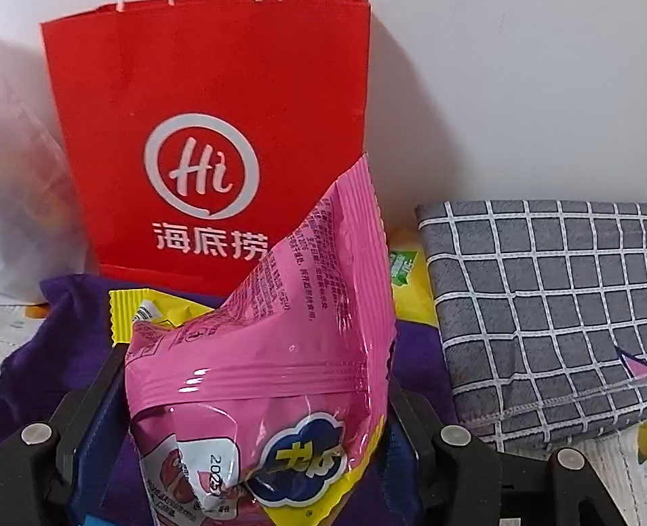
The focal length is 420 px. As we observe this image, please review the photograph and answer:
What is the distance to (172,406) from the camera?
0.08 meters

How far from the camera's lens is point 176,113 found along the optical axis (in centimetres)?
24.9

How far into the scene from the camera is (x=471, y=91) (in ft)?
1.14

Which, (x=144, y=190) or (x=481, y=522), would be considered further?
(x=144, y=190)

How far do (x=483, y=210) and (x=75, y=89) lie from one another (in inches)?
14.24

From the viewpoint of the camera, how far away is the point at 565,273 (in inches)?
14.40

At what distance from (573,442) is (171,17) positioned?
43.8 cm

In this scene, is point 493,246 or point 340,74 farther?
point 493,246

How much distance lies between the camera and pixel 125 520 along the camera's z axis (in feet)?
0.69

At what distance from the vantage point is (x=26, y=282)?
1.050 feet

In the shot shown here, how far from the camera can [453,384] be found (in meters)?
0.30

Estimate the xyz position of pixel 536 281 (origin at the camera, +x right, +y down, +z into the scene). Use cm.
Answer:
(20.3, 1.9, 36.0)

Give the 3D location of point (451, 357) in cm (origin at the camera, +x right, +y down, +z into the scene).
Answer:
(10.2, 7.3, 31.2)

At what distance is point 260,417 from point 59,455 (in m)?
0.04

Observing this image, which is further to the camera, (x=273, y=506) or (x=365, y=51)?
(x=365, y=51)

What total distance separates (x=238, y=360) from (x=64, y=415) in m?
0.04

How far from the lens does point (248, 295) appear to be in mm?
99

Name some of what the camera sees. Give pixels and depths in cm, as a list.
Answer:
- pink snack packet [272, 361]: 8.3 cm
- checked grey cloth [557, 307]: 34.9 cm
